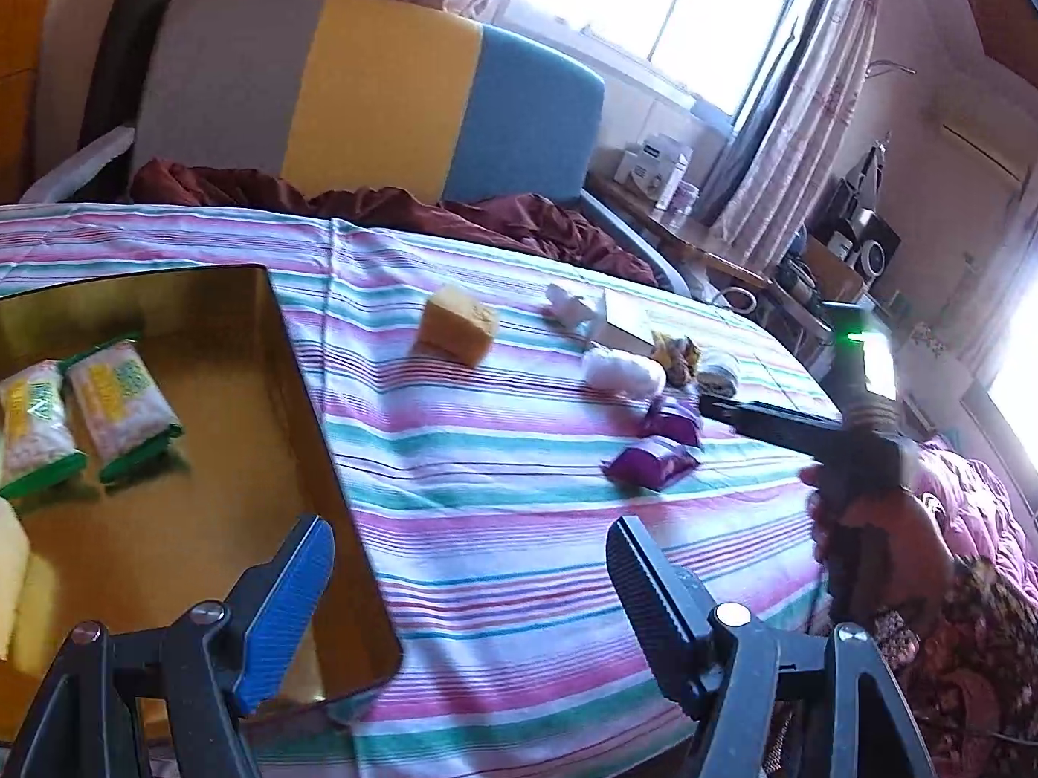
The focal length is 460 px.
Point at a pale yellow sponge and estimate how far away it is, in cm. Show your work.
Location: (456, 325)
Endpoints: (423, 308), (493, 340)
Size in the image = √((493 - 423)² + (340 - 308)²) = 77 px
True size ≈ 5.9 cm
Depth = focal length × true size / size in the image = 460 × 5.9 / 77 = 35.2 cm
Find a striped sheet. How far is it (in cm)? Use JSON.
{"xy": [522, 697], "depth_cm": 18.1}
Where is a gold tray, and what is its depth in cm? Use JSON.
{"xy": [134, 556], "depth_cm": 17.3}
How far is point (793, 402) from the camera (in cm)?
61.0
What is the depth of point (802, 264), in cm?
180.5
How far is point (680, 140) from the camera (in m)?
1.408
